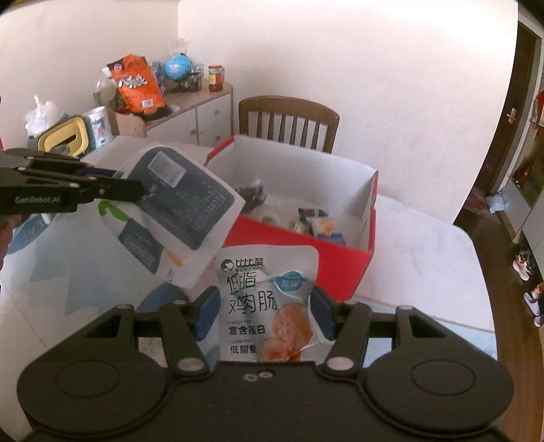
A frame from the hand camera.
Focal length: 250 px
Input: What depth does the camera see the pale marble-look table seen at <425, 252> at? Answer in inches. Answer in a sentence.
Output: The z-distance from the camera to the pale marble-look table seen at <425, 252> is 16.4 inches.
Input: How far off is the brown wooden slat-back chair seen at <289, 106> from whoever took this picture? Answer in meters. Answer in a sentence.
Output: The estimated depth of the brown wooden slat-back chair seen at <289, 106> from the camera is 1.033 meters.
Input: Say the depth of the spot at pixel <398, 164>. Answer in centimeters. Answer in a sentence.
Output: The spot at pixel <398, 164> lies at roughly 106.5 centimeters from the camera.
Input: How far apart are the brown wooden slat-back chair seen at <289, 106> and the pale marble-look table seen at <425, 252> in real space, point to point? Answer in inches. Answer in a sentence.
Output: In the real scene, the brown wooden slat-back chair seen at <289, 106> and the pale marble-look table seen at <425, 252> are separated by 34.8 inches, point to point.
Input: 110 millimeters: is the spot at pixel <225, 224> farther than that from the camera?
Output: yes
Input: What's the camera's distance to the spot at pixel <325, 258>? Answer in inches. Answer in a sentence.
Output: From where the picture was taken, the spot at pixel <325, 258> is about 11.2 inches away.
